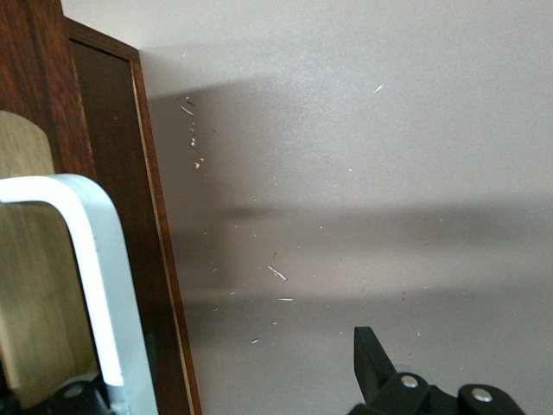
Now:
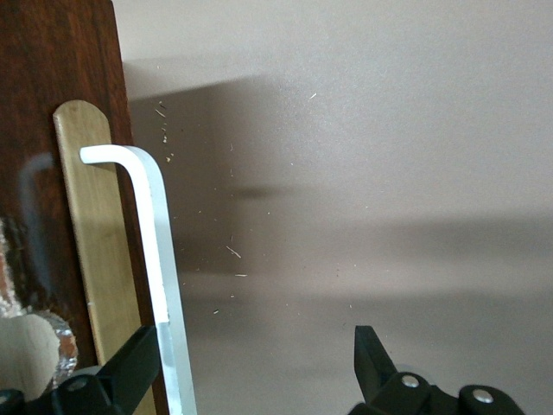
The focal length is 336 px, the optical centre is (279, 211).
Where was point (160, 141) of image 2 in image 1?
[187, 144]
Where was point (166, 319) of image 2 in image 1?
moved
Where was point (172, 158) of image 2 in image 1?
[201, 164]
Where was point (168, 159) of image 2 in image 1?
[197, 165]
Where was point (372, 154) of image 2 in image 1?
[451, 157]
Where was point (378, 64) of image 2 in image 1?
[460, 50]
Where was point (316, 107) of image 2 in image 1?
[382, 102]
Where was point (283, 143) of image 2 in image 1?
[340, 146]
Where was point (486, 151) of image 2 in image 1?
out of view
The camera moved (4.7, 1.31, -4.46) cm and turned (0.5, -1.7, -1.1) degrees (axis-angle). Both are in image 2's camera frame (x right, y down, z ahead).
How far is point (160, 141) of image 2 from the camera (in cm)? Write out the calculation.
Same point in image 1: (187, 144)
Lens distortion: small
Without the rotation = (187, 144) rotated by (-0.5, 1.7, 1.1) degrees = (199, 146)
Parallax in x = 199 - 160 = 39 px
Pixels from centre = 199 - 279 = -80 px
Depth = (focal length * move right - pixels from centre * move ahead) / parallax = (336 * 4.7 - (-80) * (-4.46)) / 39 = (1579.2 - 356.8) / 39 = 1222.4 / 39 = 31.3 cm
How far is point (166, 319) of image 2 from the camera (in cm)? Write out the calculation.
Same point in image 1: it moved, so can't triangulate
Depth by eye ≈ 14.8 cm
